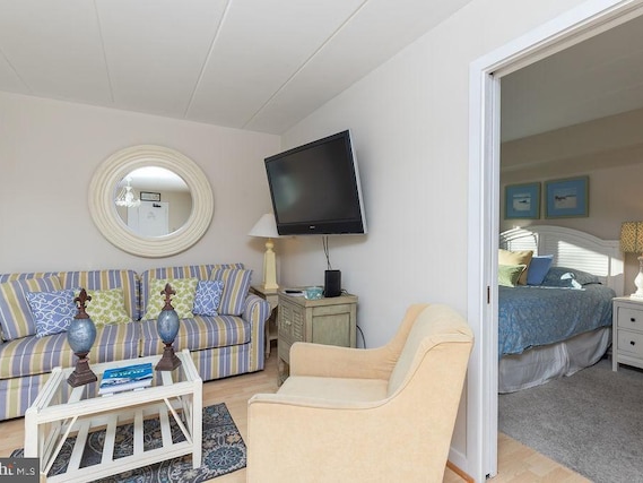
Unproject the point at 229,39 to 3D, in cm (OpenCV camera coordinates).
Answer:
(-53, -118, 199)

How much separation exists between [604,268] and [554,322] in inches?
52.2

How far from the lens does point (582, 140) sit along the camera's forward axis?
365cm

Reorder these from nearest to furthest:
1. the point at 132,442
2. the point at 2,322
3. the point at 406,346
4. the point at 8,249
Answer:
the point at 406,346, the point at 132,442, the point at 2,322, the point at 8,249

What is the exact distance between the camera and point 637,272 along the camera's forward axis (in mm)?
3248

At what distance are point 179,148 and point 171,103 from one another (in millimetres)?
554

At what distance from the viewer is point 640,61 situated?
7.40ft

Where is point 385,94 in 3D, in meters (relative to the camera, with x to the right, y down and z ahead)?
(0.43, -0.97, 2.23)

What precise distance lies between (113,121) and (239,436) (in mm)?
2938

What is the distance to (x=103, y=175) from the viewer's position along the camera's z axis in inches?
123

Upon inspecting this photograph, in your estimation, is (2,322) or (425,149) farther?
(2,322)

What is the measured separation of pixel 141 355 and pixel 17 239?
5.23 ft

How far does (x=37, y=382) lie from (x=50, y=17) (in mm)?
2172

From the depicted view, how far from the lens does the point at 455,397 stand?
1.25 meters

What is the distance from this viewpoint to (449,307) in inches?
66.7

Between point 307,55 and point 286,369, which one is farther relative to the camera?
point 286,369

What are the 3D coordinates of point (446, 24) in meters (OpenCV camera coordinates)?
(0.66, -1.14, 1.77)

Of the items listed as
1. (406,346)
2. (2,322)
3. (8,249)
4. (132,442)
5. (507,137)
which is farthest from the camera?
(507,137)

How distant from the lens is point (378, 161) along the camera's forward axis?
7.61ft

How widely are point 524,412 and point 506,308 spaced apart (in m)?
0.69

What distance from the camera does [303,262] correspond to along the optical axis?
3497 millimetres

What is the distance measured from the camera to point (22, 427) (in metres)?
2.15

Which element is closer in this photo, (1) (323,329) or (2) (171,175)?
(1) (323,329)
